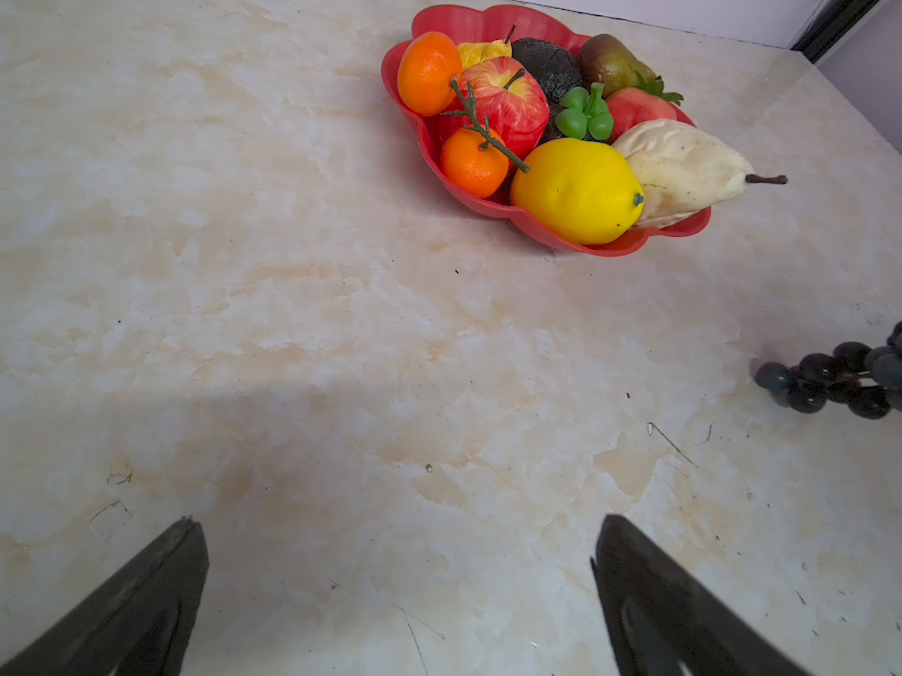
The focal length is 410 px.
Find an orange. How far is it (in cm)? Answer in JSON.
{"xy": [432, 62], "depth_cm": 24.5}
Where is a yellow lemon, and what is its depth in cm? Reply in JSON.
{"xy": [579, 190], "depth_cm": 23.6}
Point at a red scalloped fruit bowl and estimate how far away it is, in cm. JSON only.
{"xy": [465, 24], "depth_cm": 34.3}
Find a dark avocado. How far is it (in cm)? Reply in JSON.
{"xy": [542, 57], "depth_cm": 32.6}
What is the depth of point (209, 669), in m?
0.158
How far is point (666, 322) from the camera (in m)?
0.294
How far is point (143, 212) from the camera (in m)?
0.245
